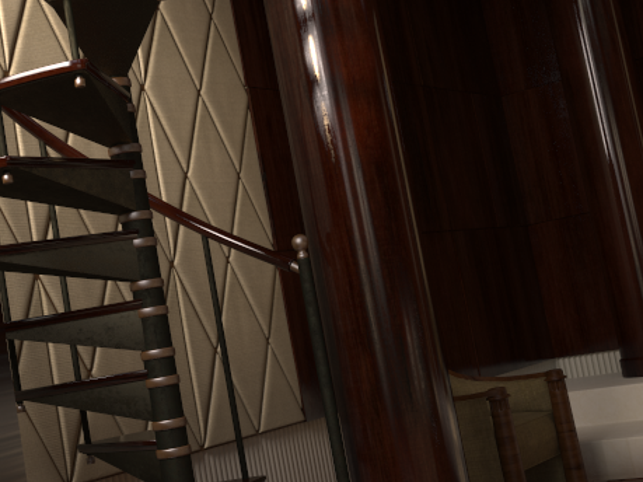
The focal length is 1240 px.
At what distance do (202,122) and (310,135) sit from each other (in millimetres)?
999

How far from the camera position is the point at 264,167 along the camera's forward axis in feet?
14.7

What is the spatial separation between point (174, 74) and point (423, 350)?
1.44 m

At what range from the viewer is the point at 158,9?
13.7 feet

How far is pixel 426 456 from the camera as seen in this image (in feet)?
10.6

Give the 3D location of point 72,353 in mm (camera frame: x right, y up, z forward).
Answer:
(-668, -302, 3315)

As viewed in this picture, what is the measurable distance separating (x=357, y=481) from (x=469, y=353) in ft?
5.92

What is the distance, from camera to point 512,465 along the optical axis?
3.81 m

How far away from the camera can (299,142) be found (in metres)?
3.36

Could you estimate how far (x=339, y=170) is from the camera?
3.29 metres

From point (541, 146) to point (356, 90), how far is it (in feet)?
8.44

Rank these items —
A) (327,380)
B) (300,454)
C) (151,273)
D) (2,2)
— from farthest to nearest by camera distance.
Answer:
(300,454) > (2,2) > (327,380) > (151,273)

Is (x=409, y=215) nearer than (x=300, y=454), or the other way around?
(x=409, y=215)

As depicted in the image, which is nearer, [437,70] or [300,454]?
[300,454]

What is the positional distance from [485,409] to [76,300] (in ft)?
4.18

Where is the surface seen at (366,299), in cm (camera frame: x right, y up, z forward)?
(11, -15, 326)

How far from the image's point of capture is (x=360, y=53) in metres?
3.32

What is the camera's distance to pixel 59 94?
2.71 meters

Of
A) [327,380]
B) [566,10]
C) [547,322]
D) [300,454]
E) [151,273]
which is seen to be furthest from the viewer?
[547,322]

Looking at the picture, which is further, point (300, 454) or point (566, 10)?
point (566, 10)

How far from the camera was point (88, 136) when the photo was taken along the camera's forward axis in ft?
9.63

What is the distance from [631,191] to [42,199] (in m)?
2.95

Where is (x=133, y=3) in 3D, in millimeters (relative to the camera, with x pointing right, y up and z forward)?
(-416, 527, 2713)
